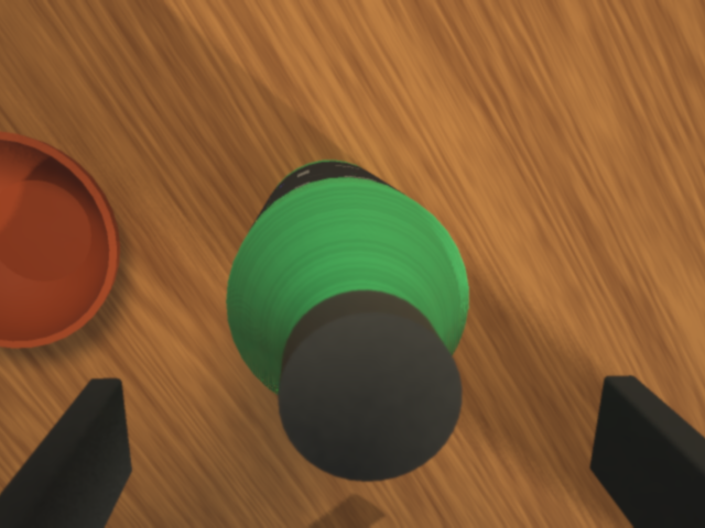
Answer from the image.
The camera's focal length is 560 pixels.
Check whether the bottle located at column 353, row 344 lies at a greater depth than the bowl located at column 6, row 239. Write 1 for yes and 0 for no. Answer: 0
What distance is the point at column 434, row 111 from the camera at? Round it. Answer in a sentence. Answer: The camera is 25 centimeters from the point at column 434, row 111.
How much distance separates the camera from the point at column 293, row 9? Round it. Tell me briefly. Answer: About 23 centimeters.
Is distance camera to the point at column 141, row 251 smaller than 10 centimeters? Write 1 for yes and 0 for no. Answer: 0
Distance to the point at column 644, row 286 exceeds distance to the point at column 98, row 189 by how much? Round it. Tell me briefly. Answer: by 6 centimeters
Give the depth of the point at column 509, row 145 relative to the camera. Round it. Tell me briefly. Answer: Roughly 25 centimeters from the viewpoint.
